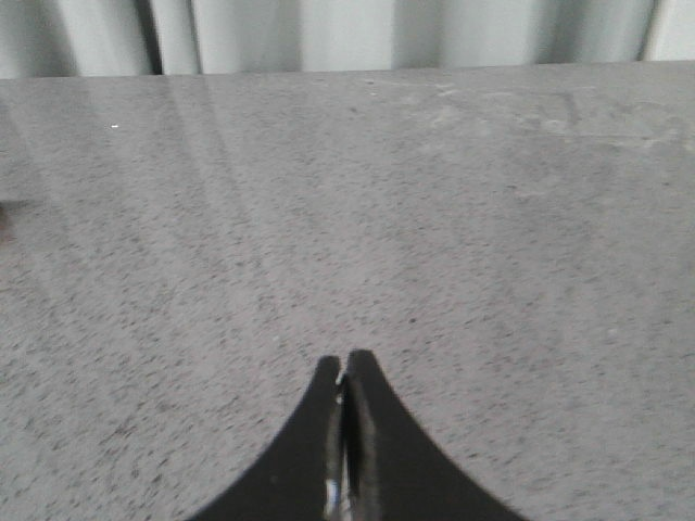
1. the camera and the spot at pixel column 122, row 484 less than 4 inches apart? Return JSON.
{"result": false}
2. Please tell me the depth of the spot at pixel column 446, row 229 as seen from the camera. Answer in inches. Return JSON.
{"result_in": 15}
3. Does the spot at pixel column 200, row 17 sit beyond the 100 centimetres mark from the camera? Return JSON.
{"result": false}
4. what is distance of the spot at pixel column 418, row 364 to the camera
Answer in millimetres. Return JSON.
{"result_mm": 296}
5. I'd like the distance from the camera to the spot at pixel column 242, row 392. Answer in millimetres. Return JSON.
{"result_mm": 284}
